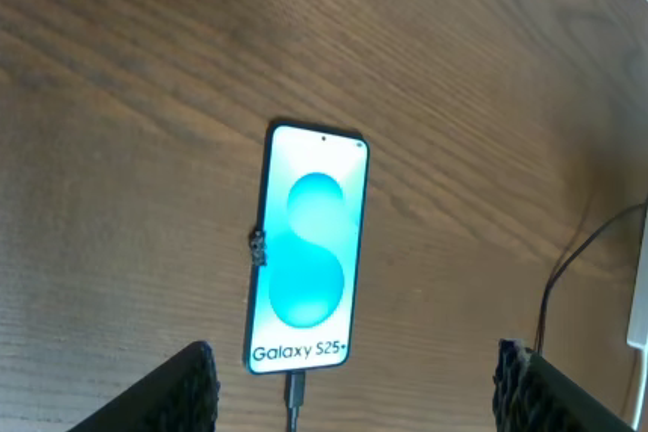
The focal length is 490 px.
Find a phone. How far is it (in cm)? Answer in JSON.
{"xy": [316, 154], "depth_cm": 31.9}
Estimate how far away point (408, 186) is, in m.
0.379
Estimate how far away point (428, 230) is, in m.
0.394
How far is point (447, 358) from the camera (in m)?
0.412
